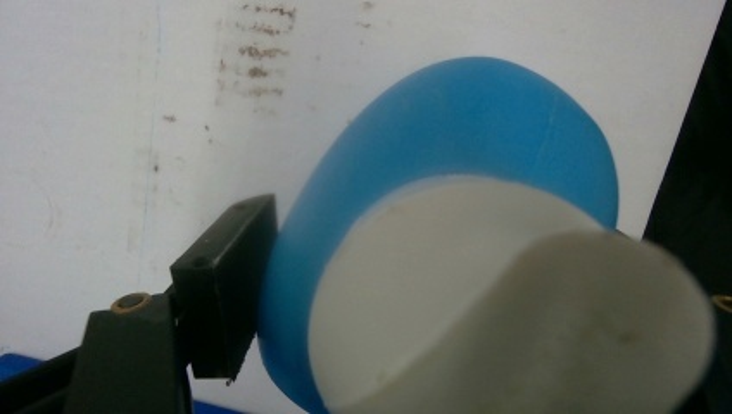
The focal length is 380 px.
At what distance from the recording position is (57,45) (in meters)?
0.221

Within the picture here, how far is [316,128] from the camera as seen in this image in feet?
0.719

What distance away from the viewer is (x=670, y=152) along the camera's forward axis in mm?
210

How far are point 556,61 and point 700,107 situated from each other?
0.212 m

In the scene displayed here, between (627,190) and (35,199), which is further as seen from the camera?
(35,199)

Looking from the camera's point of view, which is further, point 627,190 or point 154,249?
point 154,249

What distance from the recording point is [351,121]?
21.7 cm

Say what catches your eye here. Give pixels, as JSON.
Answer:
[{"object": "bottle", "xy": [449, 156]}]

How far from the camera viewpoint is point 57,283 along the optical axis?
0.810ft

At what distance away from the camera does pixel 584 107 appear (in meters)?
0.209

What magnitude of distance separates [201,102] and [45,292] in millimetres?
169

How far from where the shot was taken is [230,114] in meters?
0.221

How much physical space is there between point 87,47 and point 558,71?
273 mm

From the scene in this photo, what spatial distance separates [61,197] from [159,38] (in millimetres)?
120

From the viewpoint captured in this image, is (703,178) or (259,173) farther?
(703,178)

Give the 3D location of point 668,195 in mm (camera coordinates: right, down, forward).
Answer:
(265, -10, 325)

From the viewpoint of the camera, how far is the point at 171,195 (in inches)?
9.12

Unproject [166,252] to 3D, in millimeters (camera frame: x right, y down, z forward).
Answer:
(-127, 29, 238)
